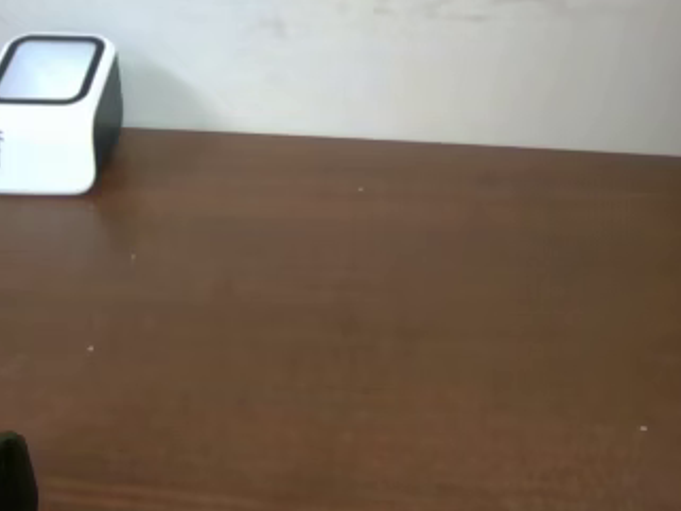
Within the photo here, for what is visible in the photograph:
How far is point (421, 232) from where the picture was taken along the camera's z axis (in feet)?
1.605

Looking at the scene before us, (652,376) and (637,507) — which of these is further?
(652,376)

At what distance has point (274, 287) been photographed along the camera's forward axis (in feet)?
1.398

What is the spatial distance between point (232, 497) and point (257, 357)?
8.9cm

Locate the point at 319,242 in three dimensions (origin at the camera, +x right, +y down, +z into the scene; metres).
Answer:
(-0.014, -0.009, 0.471)

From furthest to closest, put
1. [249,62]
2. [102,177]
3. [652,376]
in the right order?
1. [249,62]
2. [102,177]
3. [652,376]

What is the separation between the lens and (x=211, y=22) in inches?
22.73

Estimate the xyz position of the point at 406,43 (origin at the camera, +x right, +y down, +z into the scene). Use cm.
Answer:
(5.6, -18.1, 57.6)

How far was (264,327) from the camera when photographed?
39.4 cm

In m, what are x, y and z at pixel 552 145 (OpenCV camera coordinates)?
(0.195, -0.101, 0.619)

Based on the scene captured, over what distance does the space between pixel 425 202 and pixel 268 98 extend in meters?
0.184

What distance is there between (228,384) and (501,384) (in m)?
0.141

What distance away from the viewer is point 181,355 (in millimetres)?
373

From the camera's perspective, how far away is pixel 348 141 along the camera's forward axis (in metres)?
0.624

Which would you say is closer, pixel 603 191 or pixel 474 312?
pixel 474 312

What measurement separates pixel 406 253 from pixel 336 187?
4.23 inches

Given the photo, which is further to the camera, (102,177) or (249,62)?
(249,62)

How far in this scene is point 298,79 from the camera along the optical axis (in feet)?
1.968

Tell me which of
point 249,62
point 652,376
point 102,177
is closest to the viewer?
point 652,376

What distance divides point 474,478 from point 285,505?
0.274 ft

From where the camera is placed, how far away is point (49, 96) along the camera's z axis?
0.508 meters

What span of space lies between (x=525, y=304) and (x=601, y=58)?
274 mm

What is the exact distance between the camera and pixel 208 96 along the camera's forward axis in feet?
2.015
